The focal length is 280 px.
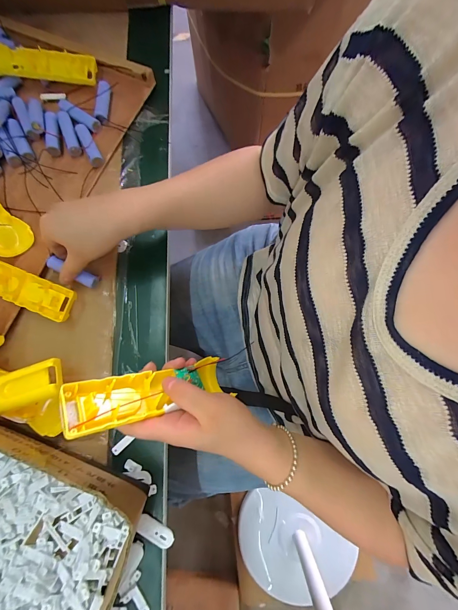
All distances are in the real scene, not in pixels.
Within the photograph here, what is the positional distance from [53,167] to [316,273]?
40.0 cm

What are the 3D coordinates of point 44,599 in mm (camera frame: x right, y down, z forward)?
(-179, 286, 269)

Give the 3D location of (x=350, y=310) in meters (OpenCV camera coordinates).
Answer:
(0.096, 0.004, 0.218)

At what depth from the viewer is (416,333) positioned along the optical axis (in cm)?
18.4

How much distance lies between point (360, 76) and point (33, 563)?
1.694 ft

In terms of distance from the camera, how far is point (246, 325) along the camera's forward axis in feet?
1.471

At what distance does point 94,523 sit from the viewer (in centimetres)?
29.3

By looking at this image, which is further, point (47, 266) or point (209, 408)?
point (47, 266)

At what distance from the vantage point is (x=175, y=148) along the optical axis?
136.2 centimetres

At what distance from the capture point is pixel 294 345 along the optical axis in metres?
0.271

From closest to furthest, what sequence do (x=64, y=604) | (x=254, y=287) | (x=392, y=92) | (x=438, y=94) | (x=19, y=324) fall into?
(x=438, y=94) < (x=392, y=92) < (x=64, y=604) < (x=19, y=324) < (x=254, y=287)

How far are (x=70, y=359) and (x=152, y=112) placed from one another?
1.311 ft

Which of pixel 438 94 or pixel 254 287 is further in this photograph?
pixel 254 287

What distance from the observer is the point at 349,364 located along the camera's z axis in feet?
0.722

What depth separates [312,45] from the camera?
34.48 inches

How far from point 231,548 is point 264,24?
1553mm

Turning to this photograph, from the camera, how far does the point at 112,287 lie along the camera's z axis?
14.92 inches

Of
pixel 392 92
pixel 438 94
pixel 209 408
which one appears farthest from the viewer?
pixel 209 408

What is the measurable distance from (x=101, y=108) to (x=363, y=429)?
0.509 m

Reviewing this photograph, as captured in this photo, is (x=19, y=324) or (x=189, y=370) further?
(x=19, y=324)

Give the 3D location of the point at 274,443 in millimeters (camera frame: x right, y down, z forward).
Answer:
(44, 135, 268)

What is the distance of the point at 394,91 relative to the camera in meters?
0.178

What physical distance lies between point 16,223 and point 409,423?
47.0cm
